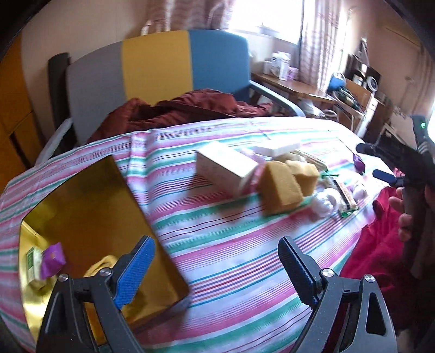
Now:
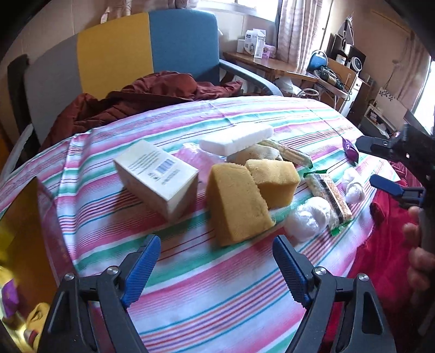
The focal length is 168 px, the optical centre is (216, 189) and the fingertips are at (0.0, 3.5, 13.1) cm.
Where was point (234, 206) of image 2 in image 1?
[281, 185]
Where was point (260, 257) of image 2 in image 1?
[295, 224]
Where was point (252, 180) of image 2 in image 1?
[291, 172]
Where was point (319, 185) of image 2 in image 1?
[332, 183]
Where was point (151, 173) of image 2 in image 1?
[229, 161]
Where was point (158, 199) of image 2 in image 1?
[235, 178]
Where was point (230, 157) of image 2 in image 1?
[274, 158]
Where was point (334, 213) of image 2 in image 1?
[343, 202]
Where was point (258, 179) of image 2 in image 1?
[294, 172]
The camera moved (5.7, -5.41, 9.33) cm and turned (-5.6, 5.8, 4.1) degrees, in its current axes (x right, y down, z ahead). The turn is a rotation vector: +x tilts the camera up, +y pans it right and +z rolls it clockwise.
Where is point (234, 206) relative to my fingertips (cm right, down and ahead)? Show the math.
In image 1: (281, 185)
Lens distortion: small
Without the rotation = (281, 185) rotated by (5.6, -5.8, -4.1) degrees = (262, 165)
Parallax in y = 165 - 206 = -41 px
Pixels from centre = 165 - 189 = -24 px
Depth = (focal length * move down - pixels from centre * move ahead) / parallax = (168 * (-5.41) - (-24) * 9.33) / (-41) = (-908.88 - (-223.92)) / (-41) = -684.96 / (-41) = 16.7 cm
Right of the camera = (x - centre x) * depth / focal length = (234 - 216) * 16.7 / 168 = 1.8 cm
Down from the camera = (y - centre y) * depth / focal length = (206 - 189) * 16.7 / 168 = 1.7 cm
Offset = (right, down, depth) - fingertips = (1.8, 1.7, 16.7) - (0.0, 3.5, 13.1) = (1.8, -1.8, 3.6) cm
Between the fingers? no
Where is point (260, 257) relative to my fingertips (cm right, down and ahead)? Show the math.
In image 1: (295, 224)
Lens distortion: small
Without the rotation = (295, 224) rotated by (5.6, -5.8, -4.1) degrees = (276, 201)
Parallax in y = 201 - 257 = -56 px
Pixels from centre = 201 - 189 = 12 px
Depth = (focal length * move down - pixels from centre * move ahead) / parallax = (168 * (-5.41) - 12 * 9.33) / (-56) = (-908.88 - 111.96) / (-56) = -1020.84 / (-56) = 18.2 cm
Right of the camera ~ 5.2 cm
Down from the camera ~ 7.9 cm
Offset = (right, down, depth) - fingertips = (5.2, 7.9, 18.2) - (0.0, 3.5, 13.1) = (5.2, 4.4, 5.1) cm
Between the fingers? no
